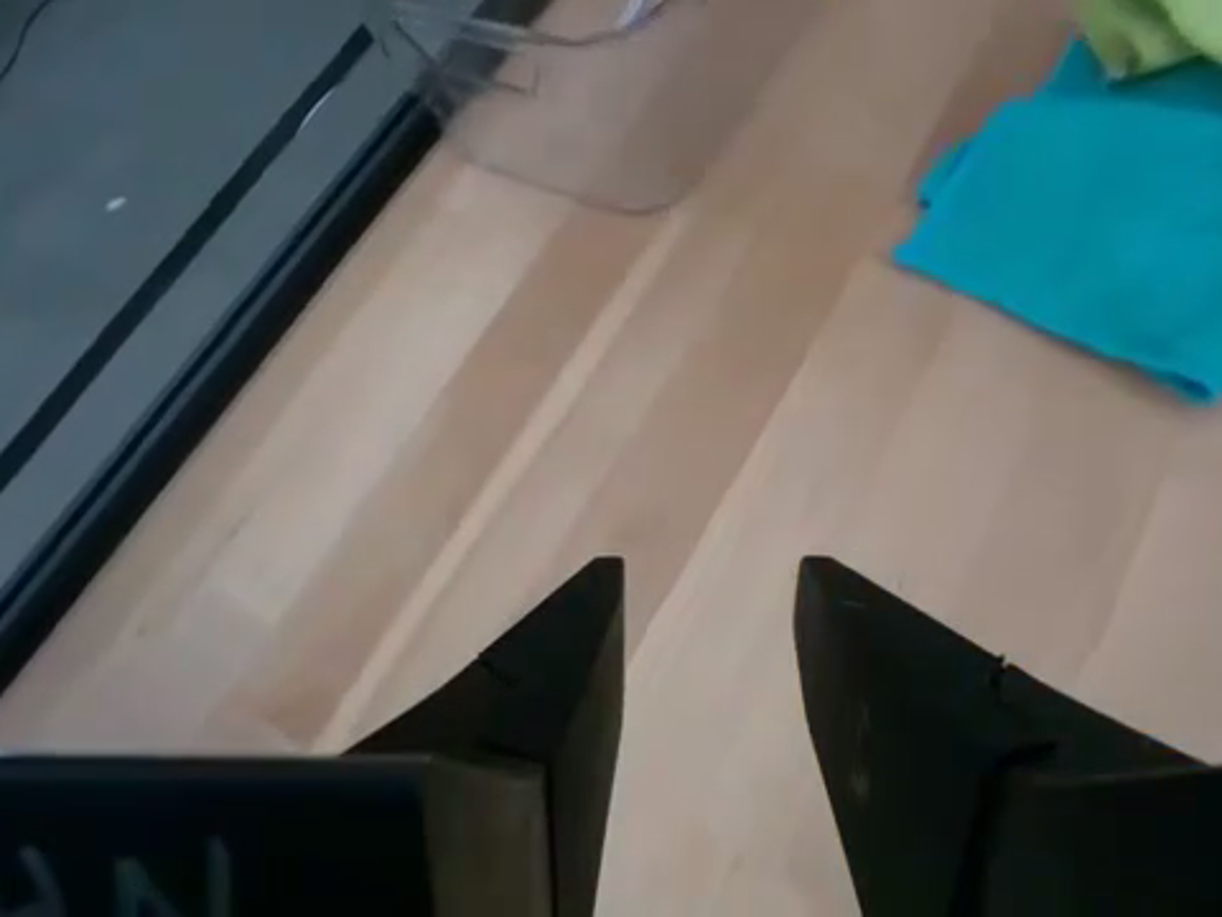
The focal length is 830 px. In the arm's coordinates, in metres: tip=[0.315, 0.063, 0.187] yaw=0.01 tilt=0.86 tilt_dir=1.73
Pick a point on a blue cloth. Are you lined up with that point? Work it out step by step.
Blue cloth: pixel (1149, 205)
Where the gripper would land if lowered straight down: (768, 795)
Error right in the image ≈ 0.169 m
Error up in the image ≈ 0.211 m
Image right, in the arm's axes = (cos(yaw), sin(yaw)) = (cos(0.01), sin(0.01)) = (1.000, 0.010)
Image up, in the arm's axes = (-sin(yaw), cos(yaw)) = (-0.010, 1.000)
Move = error right × image right + error up × image up = 0.169 × (1.000, 0.010) + 0.211 × (-0.010, 1.000) = (0.167, 0.213) m
New position = tip + move = (0.315, 0.063) + (0.167, 0.213) = (0.482, 0.276) m
Distance to move = √(0.167² + 0.213²) = 0.271 m
Lined up (within 0.02 m)? 0.271 ≥ 0.02, so no
